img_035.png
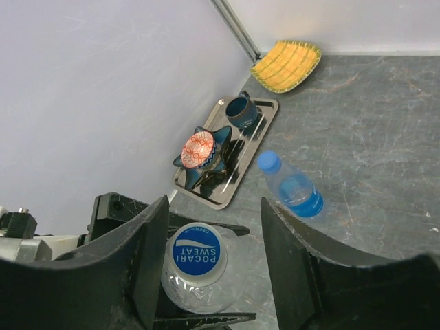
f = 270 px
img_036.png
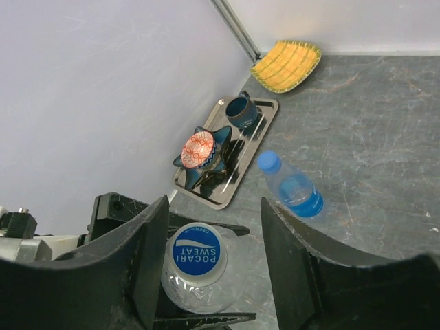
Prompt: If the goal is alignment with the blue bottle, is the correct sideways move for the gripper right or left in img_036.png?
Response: right

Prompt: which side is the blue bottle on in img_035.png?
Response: right

